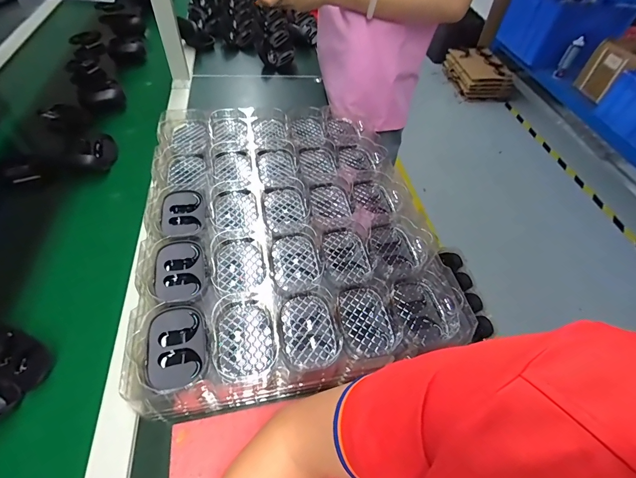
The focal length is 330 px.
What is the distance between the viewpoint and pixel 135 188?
2.142 feet

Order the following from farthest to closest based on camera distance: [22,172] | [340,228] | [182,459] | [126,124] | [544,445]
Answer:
[126,124], [22,172], [340,228], [182,459], [544,445]

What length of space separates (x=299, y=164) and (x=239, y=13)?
835mm

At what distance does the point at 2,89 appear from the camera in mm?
789

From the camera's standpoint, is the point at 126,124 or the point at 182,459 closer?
the point at 182,459

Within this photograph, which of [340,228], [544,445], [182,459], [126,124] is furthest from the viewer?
[126,124]

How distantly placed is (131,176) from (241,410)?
20.46 inches

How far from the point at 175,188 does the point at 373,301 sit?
13.38 inches

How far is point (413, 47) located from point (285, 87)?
334 millimetres

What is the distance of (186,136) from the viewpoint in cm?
59.0

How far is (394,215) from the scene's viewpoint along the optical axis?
1.701ft

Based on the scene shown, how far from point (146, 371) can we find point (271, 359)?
0.127 m

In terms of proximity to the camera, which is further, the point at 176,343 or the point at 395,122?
the point at 395,122

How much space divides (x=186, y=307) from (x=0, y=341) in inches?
9.10

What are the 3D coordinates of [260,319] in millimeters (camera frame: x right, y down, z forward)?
(-69, 96, 396)

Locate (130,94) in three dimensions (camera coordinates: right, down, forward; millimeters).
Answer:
(-520, -399, 912)

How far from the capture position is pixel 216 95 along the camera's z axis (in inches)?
32.26

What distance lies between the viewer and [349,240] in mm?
478

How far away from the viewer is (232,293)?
412 mm

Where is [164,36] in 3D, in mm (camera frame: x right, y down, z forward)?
(-343, -453, 735)

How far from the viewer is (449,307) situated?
0.415 m

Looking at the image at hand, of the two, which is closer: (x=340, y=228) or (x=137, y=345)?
(x=137, y=345)

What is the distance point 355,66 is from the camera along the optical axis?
67.7 cm
